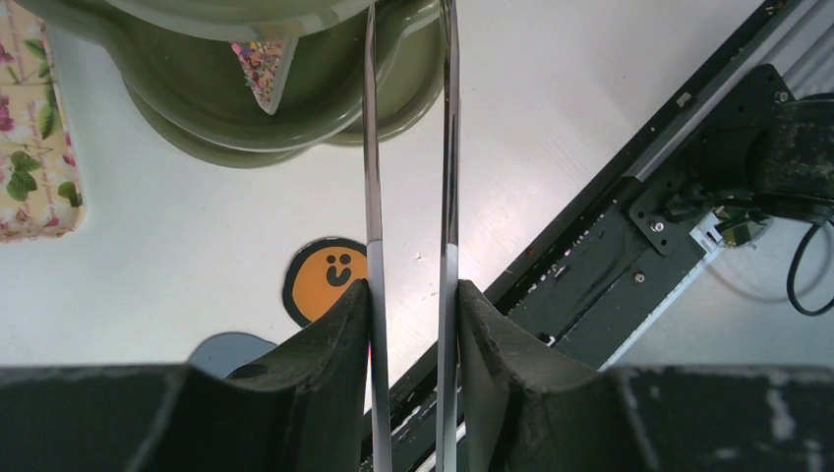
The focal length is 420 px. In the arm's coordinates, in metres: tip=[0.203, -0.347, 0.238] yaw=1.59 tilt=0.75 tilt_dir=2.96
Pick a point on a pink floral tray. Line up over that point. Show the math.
Pink floral tray: at (41, 210)
Spot straight below the gripper: (370, 220)
Offset right in the image ≈ -0.253 m
Offset up in the image ≈ 0.013 m
Image right, in the arm's axes = (cos(yaw), sin(yaw)) = (cos(1.59), sin(1.59)) = (-0.019, 1.000)
Image up, in the arm's axes = (-sin(yaw), cos(yaw)) = (-1.000, -0.019)
Move = offset right × image right + offset up × image up = -0.253 × (-0.019, 1.000) + 0.013 × (-1.000, -0.019) = (-0.008, -0.253) m
Target = tip + move = (0.203, -0.347) + (-0.008, -0.253) = (0.195, -0.600) m
Distance to move = √((-0.008)² + (-0.253)²) = 0.253 m
Lined up to begin with (within 0.02 m)? 0.253 ≥ 0.02, so no
